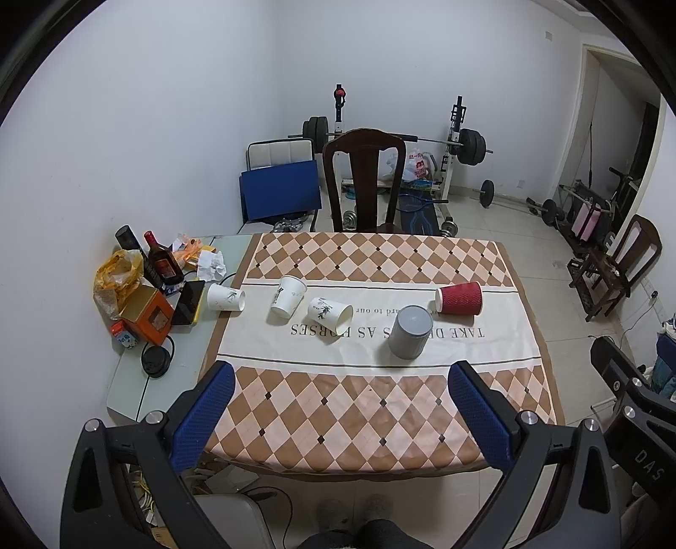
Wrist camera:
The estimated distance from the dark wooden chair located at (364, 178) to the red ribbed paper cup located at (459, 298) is 82.1 cm.
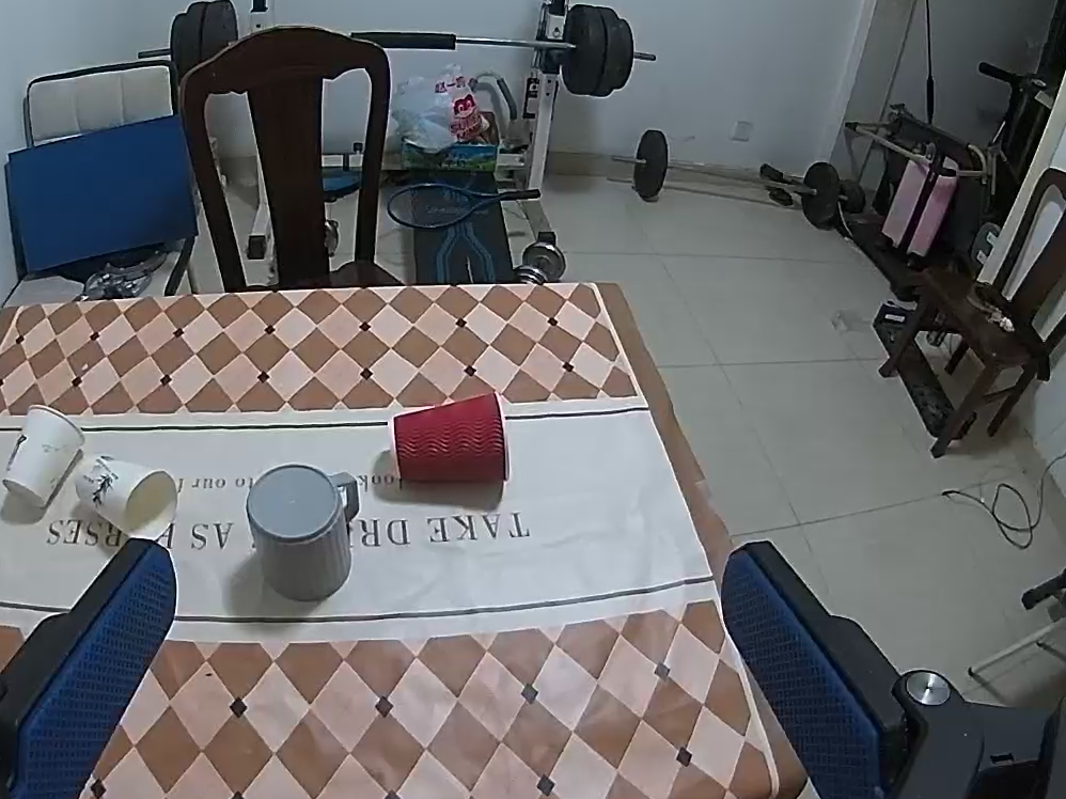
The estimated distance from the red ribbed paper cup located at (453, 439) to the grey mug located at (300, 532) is 17.1 cm.
